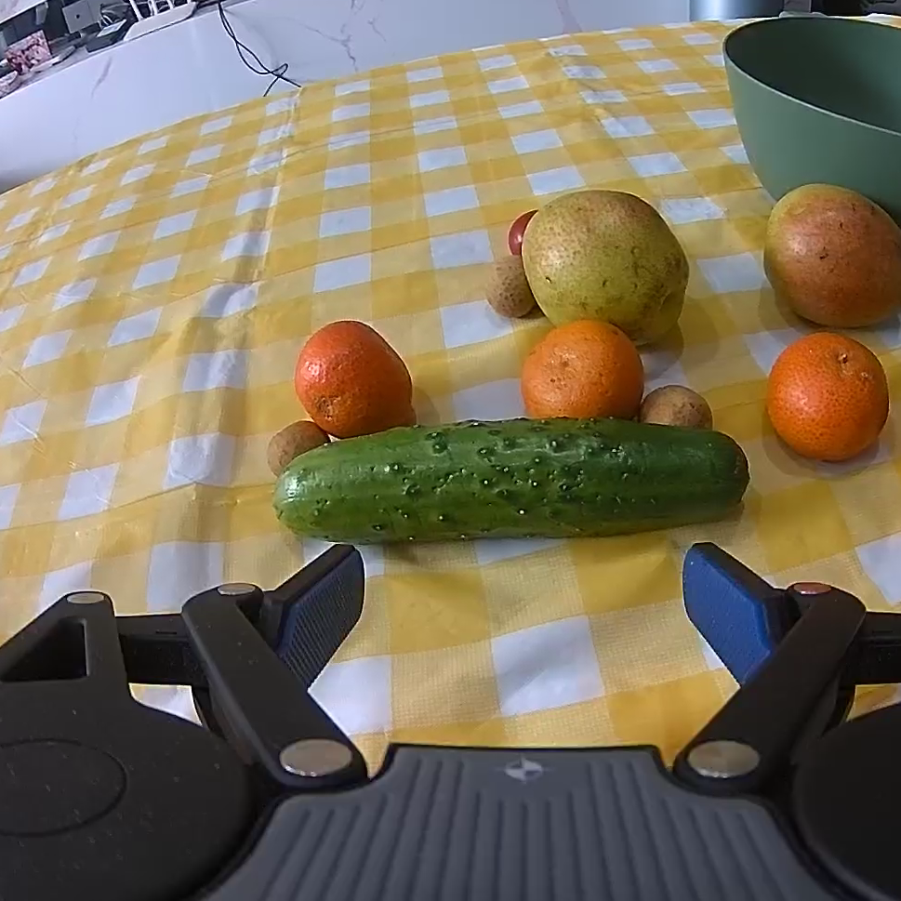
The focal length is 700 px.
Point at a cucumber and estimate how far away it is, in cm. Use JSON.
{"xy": [512, 480], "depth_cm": 21.1}
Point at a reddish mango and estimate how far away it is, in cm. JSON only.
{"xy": [838, 255], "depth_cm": 25.3}
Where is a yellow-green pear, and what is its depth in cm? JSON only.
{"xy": [604, 264], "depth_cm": 25.0}
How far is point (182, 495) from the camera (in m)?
0.255
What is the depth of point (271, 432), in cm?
27.8
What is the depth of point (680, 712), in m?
0.183
